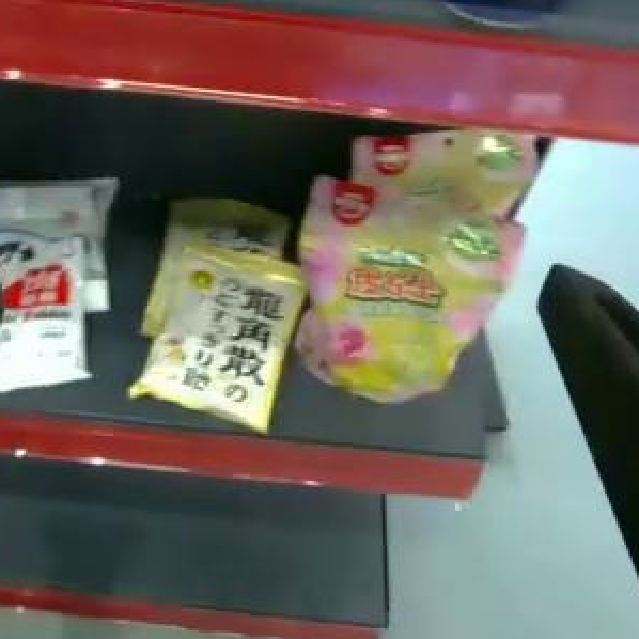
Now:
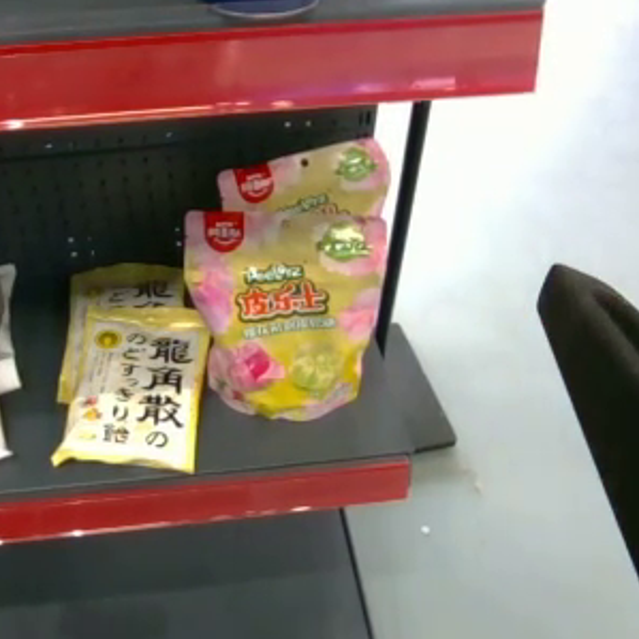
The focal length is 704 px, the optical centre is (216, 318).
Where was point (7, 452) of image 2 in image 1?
[88, 374]
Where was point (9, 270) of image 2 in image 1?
[110, 184]
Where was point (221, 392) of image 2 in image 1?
[306, 357]
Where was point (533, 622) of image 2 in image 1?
[545, 619]
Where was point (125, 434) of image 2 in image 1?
[205, 381]
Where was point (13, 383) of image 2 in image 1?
[103, 305]
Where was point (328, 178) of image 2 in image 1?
[468, 163]
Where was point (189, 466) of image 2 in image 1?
[263, 426]
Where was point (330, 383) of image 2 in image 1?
[420, 373]
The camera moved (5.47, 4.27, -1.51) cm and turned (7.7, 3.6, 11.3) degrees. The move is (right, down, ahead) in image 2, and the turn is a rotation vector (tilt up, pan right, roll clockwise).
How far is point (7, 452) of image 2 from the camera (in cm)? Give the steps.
Match in image 1: (88, 374)
Lens distortion: small
Corrected for the turn = (88, 374) rotated by (-7.7, -3.6, -11.3) degrees = (62, 501)
Parallax in x = 62 - 7 = 55 px
Pixels from centre = 62 - 216 = -154 px
Depth = (focal length * move right - pixels from centre * move ahead) / parallax = (704 * 5.47 - (-154) * (-1.51)) / 55 = (3850.88 - 232.54) / 55 = 3618.34 / 55 = 65.8 cm
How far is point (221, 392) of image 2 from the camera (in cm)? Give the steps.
Match in image 1: (306, 357)
Lens distortion: small
Corrected for the turn = (306, 357) rotated by (-7.7, -3.6, -11.3) degrees = (278, 438)
Parallax in x = 278 - 221 = 57 px
Pixels from centre = 278 - 216 = 62 px
Depth = (focal length * move right - pixels from centre * move ahead) / parallax = (704 * 5.47 - 62 * (-1.51)) / 57 = (3850.88 - (-93.62)) / 57 = 3944.5 / 57 = 69.2 cm
